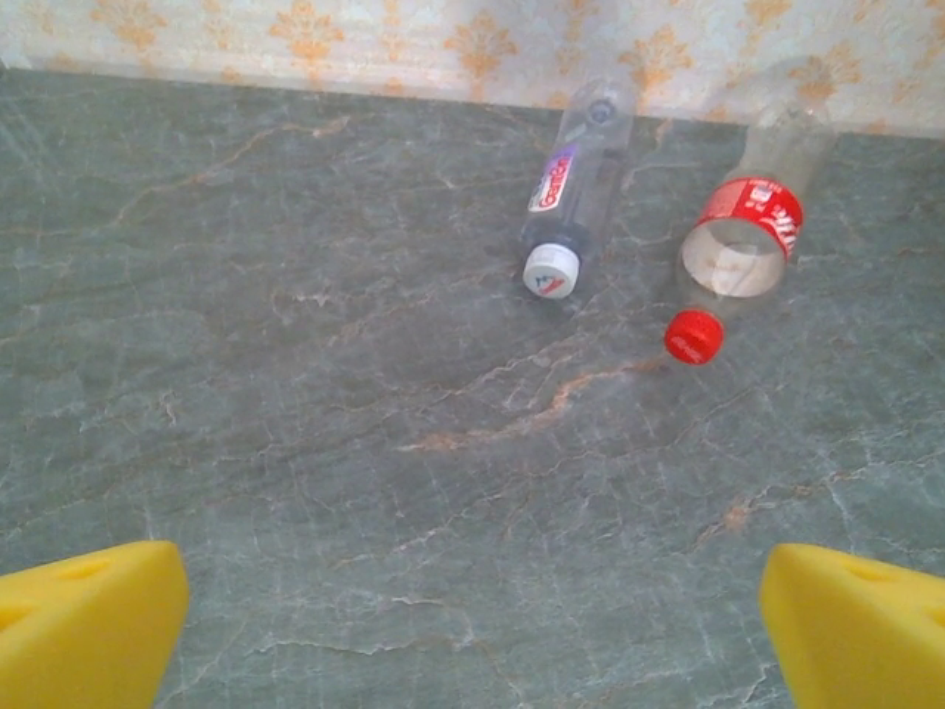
<question>Cropping away the lower part of the picture bit by bit, which of the red cap @ 694,336 or the bottle @ 579,185 is the last to remain?</question>
<answer>the bottle</answer>
<question>If the goal is to get the red cap @ 694,336 nearer the photo's vertical midline, should I tap its right or left side?</question>
<answer>right</answer>
<question>If pixels are streamed from the bottom row upward, does the red cap @ 694,336 arrive after the bottle @ 579,185?</question>
<answer>no</answer>
